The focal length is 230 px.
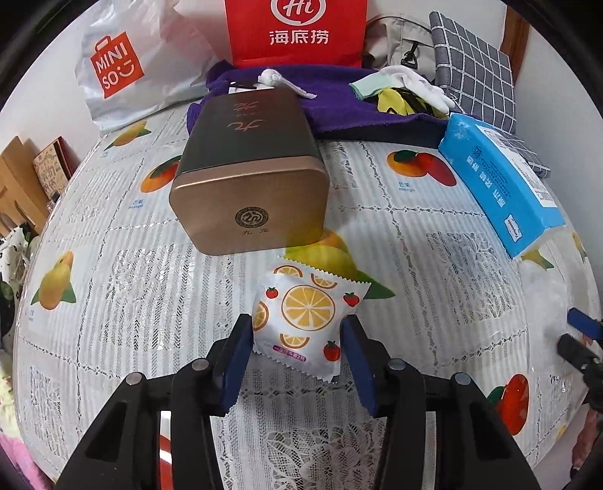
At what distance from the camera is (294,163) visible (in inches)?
3.94

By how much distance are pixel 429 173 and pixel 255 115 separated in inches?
6.97

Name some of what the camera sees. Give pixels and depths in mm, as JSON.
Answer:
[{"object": "small white sachet", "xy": [307, 320], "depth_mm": 114}, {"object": "small rolled white cloth", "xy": [273, 77], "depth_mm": 204}, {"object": "bronze-capped dark tin", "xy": [245, 169], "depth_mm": 98}]

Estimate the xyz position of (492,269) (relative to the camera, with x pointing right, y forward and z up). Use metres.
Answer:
(0.163, 0.143, -0.006)

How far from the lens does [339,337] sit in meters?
0.113

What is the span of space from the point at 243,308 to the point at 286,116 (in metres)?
0.120

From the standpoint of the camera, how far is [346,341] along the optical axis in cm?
10.3

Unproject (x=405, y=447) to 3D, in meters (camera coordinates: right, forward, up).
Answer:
(0.027, 0.039, -0.047)

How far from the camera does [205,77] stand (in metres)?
0.259

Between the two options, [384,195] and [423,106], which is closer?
[384,195]

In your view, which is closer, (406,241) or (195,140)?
(195,140)

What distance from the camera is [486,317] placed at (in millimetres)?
123

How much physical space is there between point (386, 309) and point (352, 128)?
173 millimetres

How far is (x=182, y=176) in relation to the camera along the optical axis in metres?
0.097

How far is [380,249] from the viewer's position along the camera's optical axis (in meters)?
0.151

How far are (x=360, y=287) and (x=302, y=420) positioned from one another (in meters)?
0.083

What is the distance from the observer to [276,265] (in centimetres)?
14.2

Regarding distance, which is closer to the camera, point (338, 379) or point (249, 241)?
point (338, 379)
